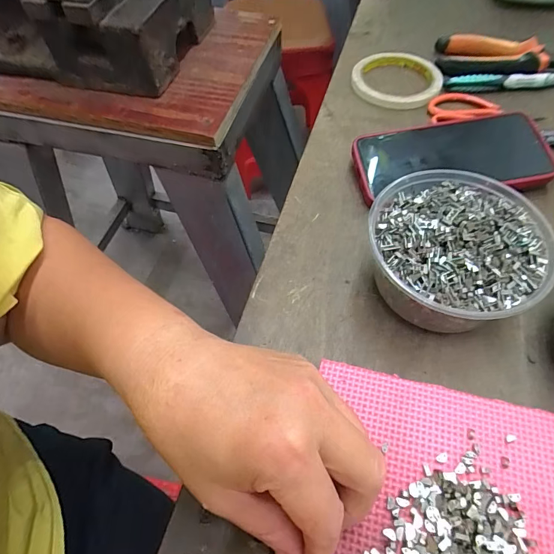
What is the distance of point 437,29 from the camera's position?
52.6cm

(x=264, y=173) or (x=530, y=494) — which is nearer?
(x=530, y=494)

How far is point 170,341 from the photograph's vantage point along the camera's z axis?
0.185m

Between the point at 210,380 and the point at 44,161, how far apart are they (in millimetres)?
570

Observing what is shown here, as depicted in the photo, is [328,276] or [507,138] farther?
[507,138]

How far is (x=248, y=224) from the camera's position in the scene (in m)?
0.596

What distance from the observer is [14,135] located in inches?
21.66

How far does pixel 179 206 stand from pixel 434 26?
0.426 m

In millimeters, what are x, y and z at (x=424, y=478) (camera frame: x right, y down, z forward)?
(80, 109, 198)

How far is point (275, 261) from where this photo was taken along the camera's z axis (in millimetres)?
308

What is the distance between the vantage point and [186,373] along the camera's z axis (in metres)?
0.170

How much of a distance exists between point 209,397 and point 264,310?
0.126m

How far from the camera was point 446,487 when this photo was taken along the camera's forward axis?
19.4 cm

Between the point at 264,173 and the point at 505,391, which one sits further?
the point at 264,173

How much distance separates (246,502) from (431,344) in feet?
0.536

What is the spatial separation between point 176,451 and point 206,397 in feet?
0.083

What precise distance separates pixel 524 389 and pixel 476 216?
4.65 inches

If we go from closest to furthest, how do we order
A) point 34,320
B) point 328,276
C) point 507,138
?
point 34,320
point 328,276
point 507,138

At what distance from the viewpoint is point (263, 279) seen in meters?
0.298

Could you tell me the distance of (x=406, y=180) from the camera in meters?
0.269

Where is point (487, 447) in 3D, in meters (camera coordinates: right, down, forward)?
(0.119, 0.097, 0.208)

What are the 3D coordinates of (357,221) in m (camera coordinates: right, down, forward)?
(0.069, -0.047, 0.326)

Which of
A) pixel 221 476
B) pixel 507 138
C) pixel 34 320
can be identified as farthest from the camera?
pixel 507 138
